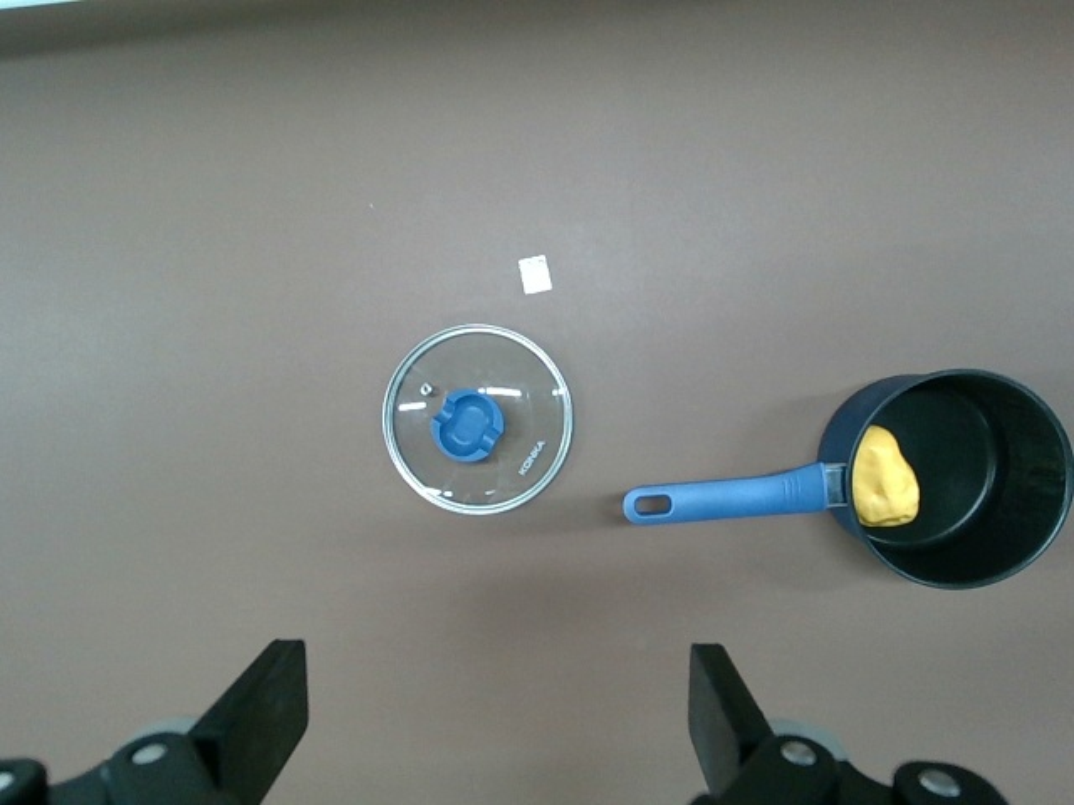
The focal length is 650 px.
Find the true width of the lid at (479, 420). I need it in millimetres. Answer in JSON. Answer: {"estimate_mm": 171}
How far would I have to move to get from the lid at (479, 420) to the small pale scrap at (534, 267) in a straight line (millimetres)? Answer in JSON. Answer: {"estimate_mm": 148}
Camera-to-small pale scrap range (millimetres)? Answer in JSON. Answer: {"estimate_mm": 581}
